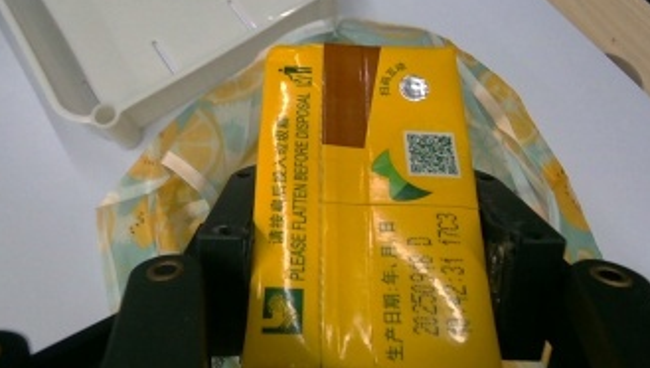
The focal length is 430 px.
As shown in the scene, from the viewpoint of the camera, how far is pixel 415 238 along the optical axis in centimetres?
7.7

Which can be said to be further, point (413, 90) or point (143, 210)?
point (143, 210)

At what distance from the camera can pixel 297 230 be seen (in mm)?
78

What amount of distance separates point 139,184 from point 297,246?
204 mm

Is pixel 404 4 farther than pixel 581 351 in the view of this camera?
Yes

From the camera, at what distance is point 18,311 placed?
247mm

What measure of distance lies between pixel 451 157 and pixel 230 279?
47mm

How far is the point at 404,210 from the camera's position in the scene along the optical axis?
0.260ft

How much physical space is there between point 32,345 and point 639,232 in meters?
0.371

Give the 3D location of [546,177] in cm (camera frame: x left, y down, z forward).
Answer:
(-12.7, -0.4, 24.8)

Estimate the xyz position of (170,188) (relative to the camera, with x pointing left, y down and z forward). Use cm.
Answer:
(7.9, 0.2, 21.9)

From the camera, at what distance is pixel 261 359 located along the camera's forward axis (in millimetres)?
71

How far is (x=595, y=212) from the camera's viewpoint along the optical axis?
0.911 ft

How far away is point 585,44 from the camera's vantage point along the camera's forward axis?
12.44 inches

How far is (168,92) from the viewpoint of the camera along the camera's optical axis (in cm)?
26.0

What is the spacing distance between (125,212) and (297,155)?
207 mm

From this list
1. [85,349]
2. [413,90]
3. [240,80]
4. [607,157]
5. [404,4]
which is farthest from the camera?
[404,4]

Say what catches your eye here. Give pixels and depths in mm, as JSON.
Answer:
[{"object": "yellow rectangular drink carton", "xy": [370, 214], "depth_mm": 79}]
